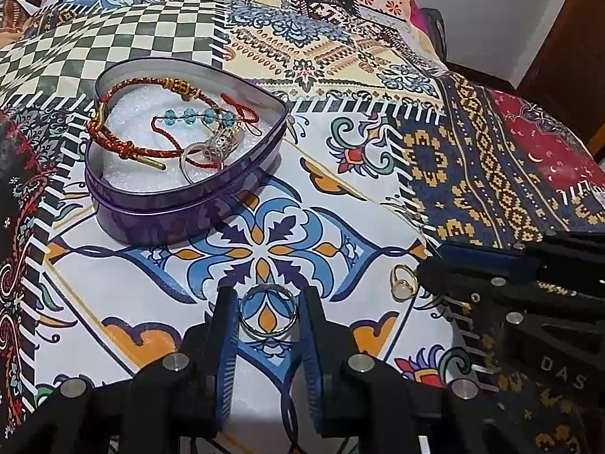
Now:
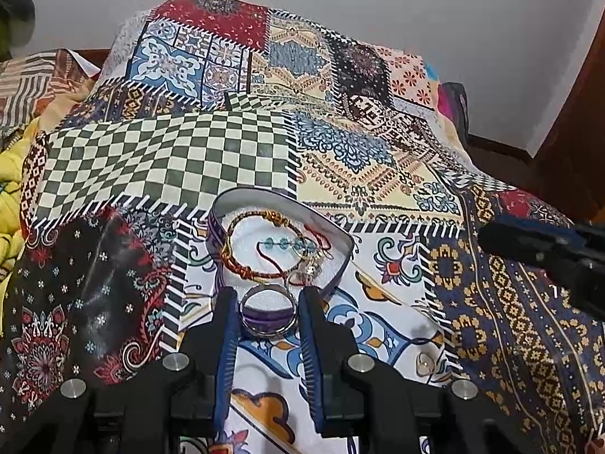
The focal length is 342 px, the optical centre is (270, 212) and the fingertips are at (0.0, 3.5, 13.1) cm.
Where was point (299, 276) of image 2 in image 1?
[207, 153]
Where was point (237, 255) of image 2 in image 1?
[117, 129]
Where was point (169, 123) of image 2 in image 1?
[83, 23]
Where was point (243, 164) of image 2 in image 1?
[158, 46]
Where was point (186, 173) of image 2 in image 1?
[87, 61]
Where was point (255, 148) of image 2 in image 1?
[174, 28]
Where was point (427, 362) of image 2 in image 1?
[407, 281]
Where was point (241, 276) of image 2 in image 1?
[119, 154]
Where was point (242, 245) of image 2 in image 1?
[135, 123]
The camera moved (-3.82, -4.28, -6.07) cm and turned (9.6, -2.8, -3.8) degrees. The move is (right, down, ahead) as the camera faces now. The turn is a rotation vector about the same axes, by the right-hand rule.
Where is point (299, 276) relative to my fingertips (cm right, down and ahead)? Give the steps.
Same point in image 1: (207, 153)
Lens distortion: small
Without the rotation = (207, 153) rotated by (-9.6, 2.8, 3.8) degrees = (227, 208)
Shift in x = 227 - 299 = -72 px
Pixels from centre = 227 - 270 = -43 px
Depth = (focal length * move right - pixels from centre * move ahead) / shift = (342 * (-3.82) - (-43) * (-6.07)) / (-72) = (-1306.44 - 261.01) / (-72) = -1567.45 / (-72) = 21.8 cm
Right of the camera = (x - centre x) * depth / focal length = (299 - 270) * 21.8 / 342 = 1.8 cm
Down from the camera = (y - centre y) * depth / focal length = (276 - 212) * 21.8 / 342 = 4.1 cm
Offset = (right, down, depth) - fingertips = (1.8, 4.1, 21.8) - (0.0, 3.5, 13.1) = (1.8, 0.6, 8.7) cm
Between the fingers? no
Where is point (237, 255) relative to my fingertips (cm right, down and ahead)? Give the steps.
Same point in image 1: (117, 129)
Lens distortion: too large to triangulate
Estimated depth ~ 21.0 cm
Right of the camera = (x - centre x) * depth / focal length = (237 - 270) * 21.0 / 342 = -2.0 cm
Down from the camera = (y - centre y) * depth / focal length = (255 - 212) * 21.0 / 342 = 2.6 cm
Offset = (right, down, depth) - fingertips = (-2.0, 2.6, 21.0) - (0.0, 3.5, 13.1) = (-2.0, -0.9, 7.9) cm
Between the fingers? no
